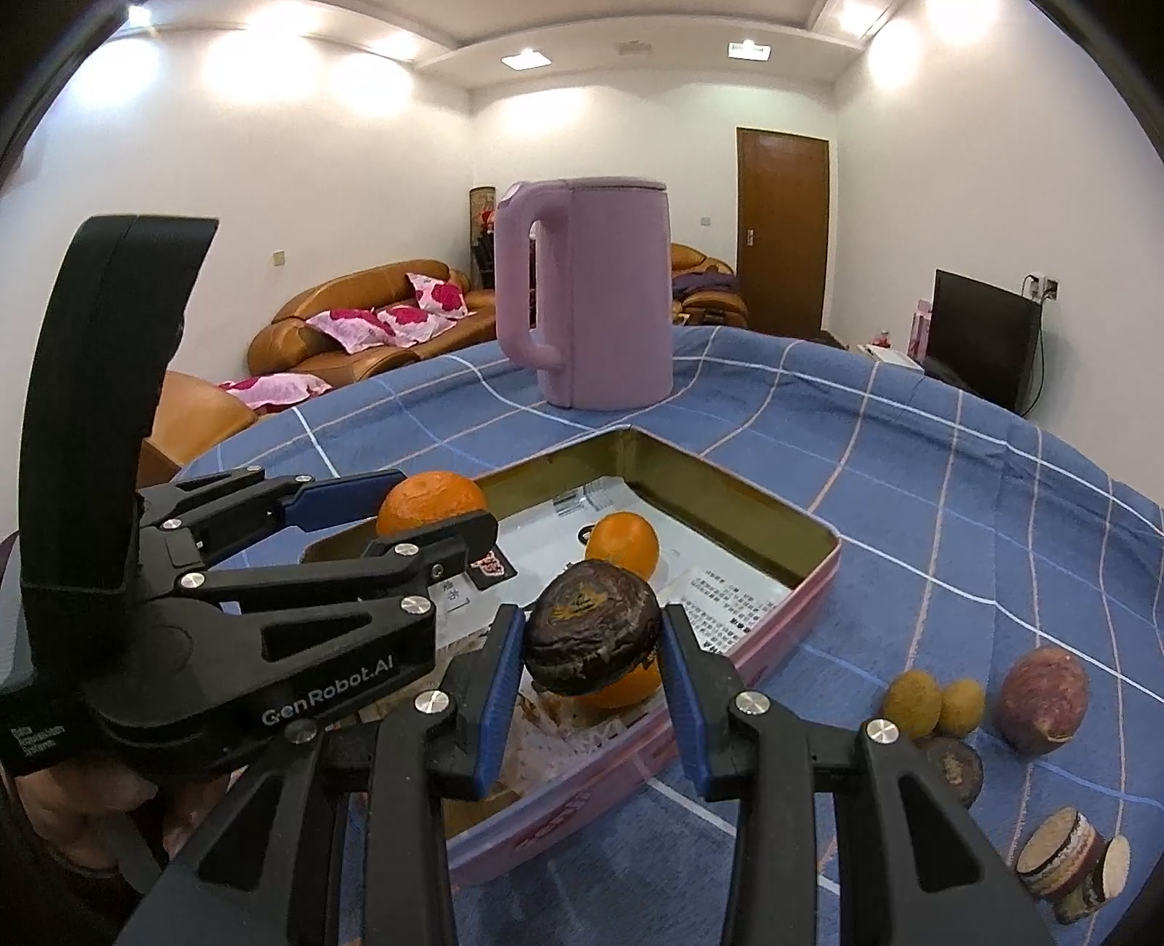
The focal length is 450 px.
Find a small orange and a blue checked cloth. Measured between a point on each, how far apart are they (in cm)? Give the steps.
Small orange: at (624, 540), depth ≈ 20.1 cm
Blue checked cloth: at (959, 527), depth ≈ 23.6 cm
Gap across the image ≈ 24.8 cm
Depth gap = 23.6 − 20.1 = 3.5 cm
Straight-line distance = √(gap across the image² + depth gap²) = √(24.8² + 3.5²) = 25.0 cm
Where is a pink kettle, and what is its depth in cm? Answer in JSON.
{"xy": [600, 353], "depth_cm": 38.1}
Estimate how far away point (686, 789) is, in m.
0.131
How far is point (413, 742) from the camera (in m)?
0.063
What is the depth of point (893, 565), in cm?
21.4
